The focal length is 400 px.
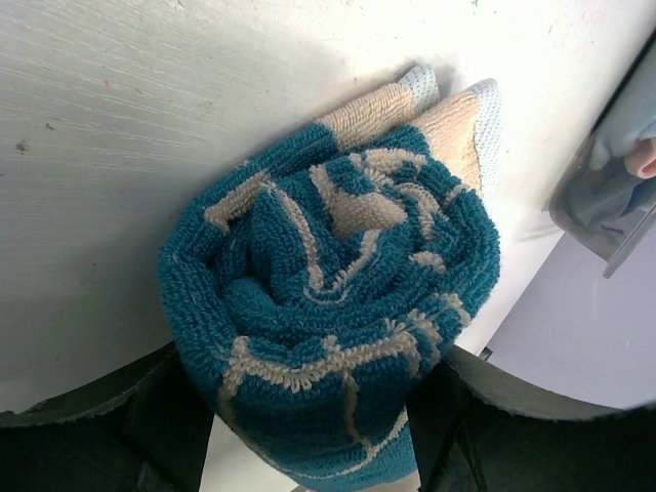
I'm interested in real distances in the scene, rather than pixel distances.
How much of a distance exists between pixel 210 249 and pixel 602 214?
1.543 ft

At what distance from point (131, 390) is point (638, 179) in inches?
19.05

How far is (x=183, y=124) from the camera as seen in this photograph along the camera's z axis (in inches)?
3.94

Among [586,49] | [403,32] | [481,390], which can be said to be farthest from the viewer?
[586,49]

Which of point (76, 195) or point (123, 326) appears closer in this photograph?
point (76, 195)

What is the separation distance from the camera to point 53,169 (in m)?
0.085

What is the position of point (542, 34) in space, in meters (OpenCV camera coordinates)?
(0.110, -0.114, 0.209)

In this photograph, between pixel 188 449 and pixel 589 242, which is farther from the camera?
pixel 589 242

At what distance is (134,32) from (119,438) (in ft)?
0.260

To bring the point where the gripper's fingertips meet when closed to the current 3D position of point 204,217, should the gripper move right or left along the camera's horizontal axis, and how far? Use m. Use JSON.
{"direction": "left", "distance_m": 0.026}

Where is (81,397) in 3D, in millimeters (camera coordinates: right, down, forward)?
(-49, 28, 76)

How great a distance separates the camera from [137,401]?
0.252 feet

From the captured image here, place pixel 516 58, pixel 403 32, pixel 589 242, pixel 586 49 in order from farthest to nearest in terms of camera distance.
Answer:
pixel 589 242
pixel 586 49
pixel 516 58
pixel 403 32

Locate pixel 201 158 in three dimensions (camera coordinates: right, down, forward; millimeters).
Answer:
(-36, -25, 109)

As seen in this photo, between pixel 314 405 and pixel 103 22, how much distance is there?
8.7 centimetres

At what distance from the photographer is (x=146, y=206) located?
10.5 centimetres

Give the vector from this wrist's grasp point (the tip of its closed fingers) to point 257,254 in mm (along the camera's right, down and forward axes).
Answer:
(-12, -23, -42)

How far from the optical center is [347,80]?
0.429 feet

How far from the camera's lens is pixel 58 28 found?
7.3 centimetres

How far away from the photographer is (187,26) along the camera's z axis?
0.288ft

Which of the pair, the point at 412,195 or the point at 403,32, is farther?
the point at 403,32

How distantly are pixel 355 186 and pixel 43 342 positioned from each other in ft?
0.309

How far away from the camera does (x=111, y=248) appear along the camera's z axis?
0.343ft

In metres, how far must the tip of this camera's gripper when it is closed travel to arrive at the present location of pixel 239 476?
0.167

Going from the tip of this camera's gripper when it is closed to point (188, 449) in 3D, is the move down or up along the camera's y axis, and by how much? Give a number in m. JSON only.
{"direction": "down", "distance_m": 0.028}

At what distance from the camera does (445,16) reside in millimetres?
147

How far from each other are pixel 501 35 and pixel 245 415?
19.0 cm
